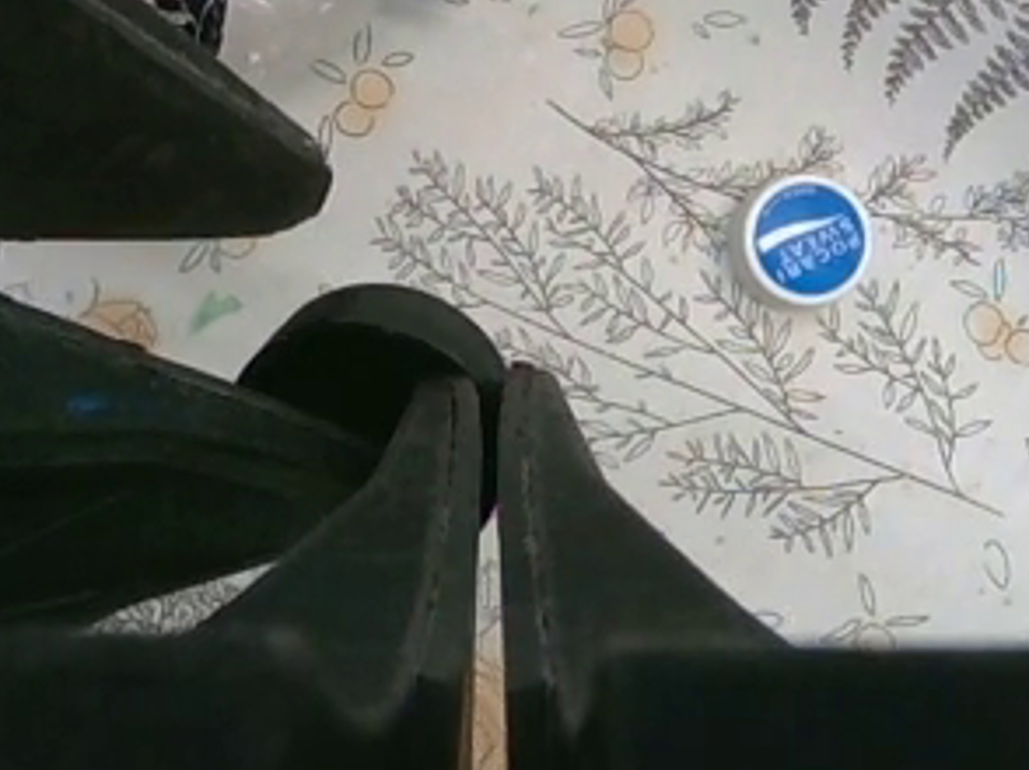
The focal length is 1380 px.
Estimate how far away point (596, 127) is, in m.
0.32
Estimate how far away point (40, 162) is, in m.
0.15
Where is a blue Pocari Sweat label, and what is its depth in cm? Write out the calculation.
Position in the image: (806, 232)
Edges: (750, 239), (866, 239)
Size in pixels = 866 - 750 = 116 px
Physical size ≈ 2.5 cm
Distance from the camera = focal length * physical size / size in pixels = 1380 * 2.5 / 116 = 29.7 cm
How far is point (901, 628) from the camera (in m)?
0.31
